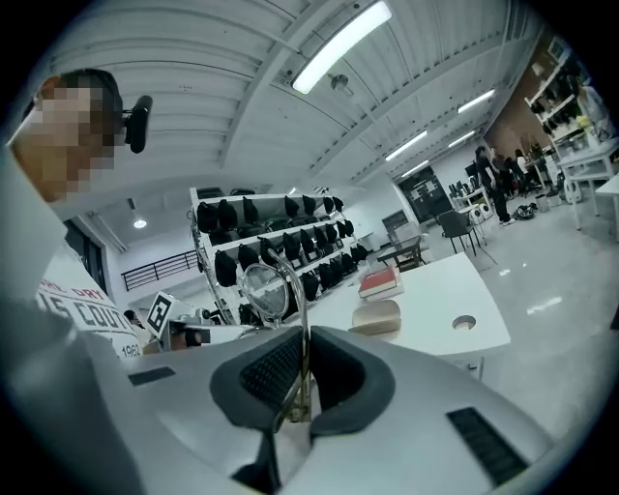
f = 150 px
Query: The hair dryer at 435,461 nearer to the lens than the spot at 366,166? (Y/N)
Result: Not in this picture.
Query: Do you have the case in sight? (Y/N)
Result: Y.
